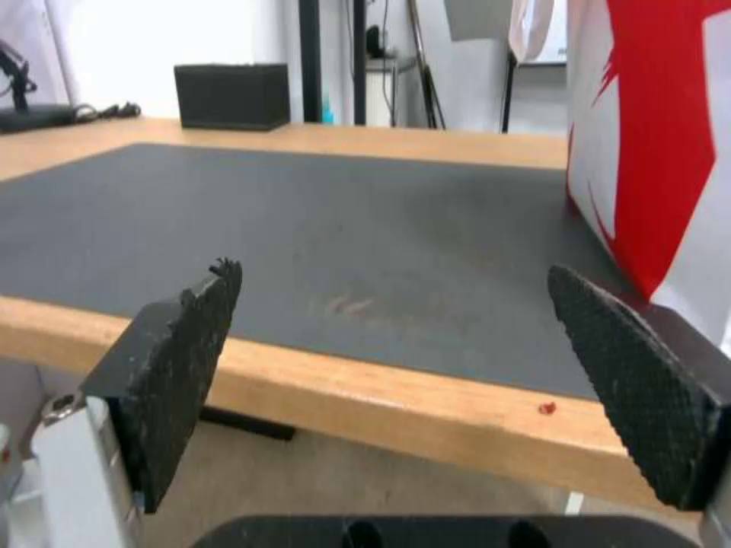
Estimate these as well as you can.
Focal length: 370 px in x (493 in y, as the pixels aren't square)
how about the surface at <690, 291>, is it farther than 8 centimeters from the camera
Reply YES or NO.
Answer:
YES
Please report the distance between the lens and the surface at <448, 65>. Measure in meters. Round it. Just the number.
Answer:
2.81
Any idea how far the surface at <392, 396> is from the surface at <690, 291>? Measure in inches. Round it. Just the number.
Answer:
6
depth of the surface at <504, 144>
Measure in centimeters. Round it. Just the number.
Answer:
67
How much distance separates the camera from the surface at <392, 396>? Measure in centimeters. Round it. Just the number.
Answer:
19
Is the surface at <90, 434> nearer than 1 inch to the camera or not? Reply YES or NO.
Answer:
NO
